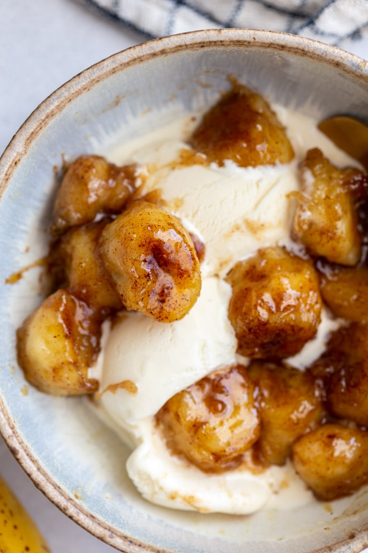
How about the caramelized banana slice at (x=151, y=261), does it exceed 1 centimeter across? (yes/no)
Yes.
Distance, the caramelized banana slice at (x=151, y=261) to the vanilla ice cream scoop at (x=165, y=354)? Roughly is fine.
About 3 centimeters.
Along the viewing direction, how far away is the vanilla ice cream scoop at (x=165, y=354)? Roughly is fine.
About 25 centimeters.
